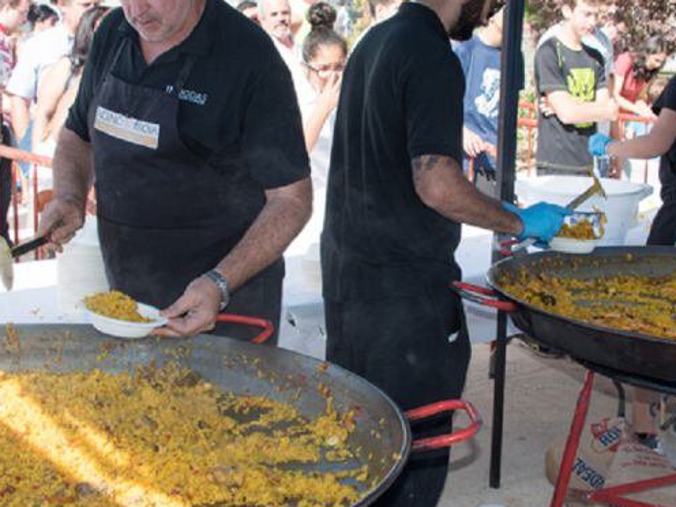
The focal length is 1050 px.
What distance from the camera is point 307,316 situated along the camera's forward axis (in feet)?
13.5

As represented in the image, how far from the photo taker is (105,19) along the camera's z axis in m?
2.80

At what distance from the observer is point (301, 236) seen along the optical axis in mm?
5463

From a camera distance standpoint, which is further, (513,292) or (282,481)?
(513,292)

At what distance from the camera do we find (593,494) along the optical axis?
121 inches

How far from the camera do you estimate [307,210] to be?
250cm

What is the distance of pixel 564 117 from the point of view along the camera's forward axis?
20.5ft

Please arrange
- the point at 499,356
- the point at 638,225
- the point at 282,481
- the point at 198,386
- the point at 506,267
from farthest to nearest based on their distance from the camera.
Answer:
1. the point at 638,225
2. the point at 499,356
3. the point at 506,267
4. the point at 198,386
5. the point at 282,481

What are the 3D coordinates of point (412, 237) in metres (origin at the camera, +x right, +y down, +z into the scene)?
(0.21, -0.04, 2.98)

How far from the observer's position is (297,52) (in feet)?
22.7

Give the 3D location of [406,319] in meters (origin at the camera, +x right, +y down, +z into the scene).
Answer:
(0.20, 0.19, 3.00)

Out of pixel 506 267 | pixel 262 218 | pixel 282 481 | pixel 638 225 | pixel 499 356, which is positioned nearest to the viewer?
pixel 282 481

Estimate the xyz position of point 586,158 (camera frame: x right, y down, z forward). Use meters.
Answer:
(1.56, -0.59, 6.53)

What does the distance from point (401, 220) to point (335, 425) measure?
117 centimetres

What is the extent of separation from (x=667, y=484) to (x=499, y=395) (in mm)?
966

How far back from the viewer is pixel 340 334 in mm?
3193

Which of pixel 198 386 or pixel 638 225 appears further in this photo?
pixel 638 225

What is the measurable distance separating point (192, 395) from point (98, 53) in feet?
3.81

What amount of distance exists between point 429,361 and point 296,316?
3.79 feet

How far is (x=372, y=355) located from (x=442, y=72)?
2.76 ft

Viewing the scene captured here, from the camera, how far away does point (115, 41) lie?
2732 millimetres

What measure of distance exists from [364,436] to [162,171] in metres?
1.05
